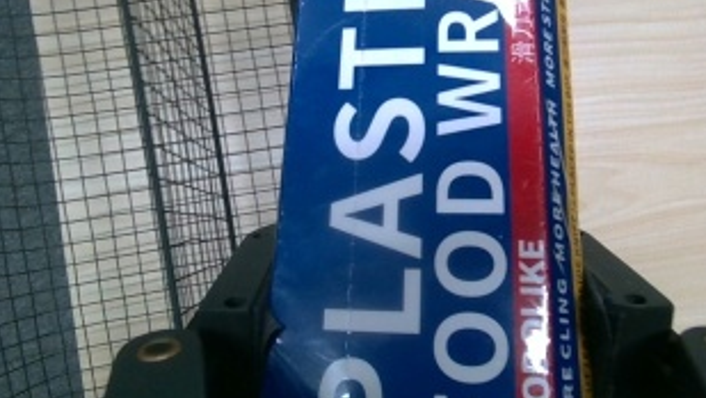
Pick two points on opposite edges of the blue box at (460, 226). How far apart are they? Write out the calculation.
Real span ≈ 4.7 cm
Edge pixels: (279, 226), (570, 226)
Span in the image = 570 − 279 = 291 px
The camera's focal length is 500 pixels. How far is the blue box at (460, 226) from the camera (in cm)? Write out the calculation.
Depth = focal length × real span / span in the image = 500 × 4.7 / 291 = 8.1 cm
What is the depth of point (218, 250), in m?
0.341
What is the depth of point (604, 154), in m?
0.366
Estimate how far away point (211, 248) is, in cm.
33.9
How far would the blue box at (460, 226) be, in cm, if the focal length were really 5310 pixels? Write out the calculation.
Depth = focal length × real span / span in the image = 5310 × 4.7 / 291 = 85.8 cm
